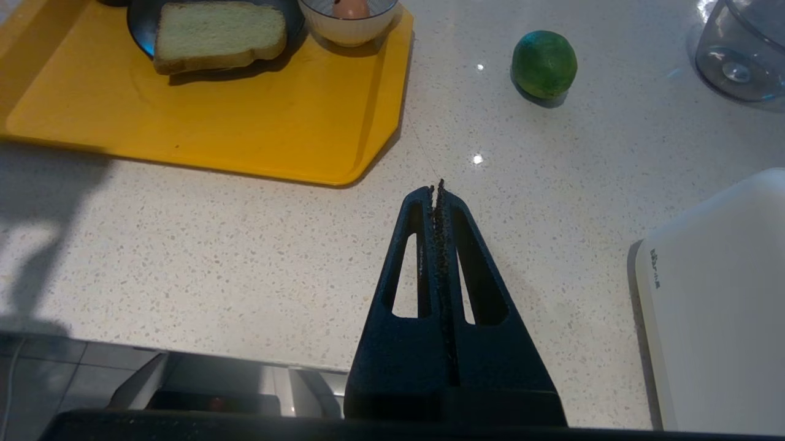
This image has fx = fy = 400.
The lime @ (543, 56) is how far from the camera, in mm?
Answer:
Approximately 416 millimeters
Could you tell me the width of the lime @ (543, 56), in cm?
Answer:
Approximately 7.0 centimeters
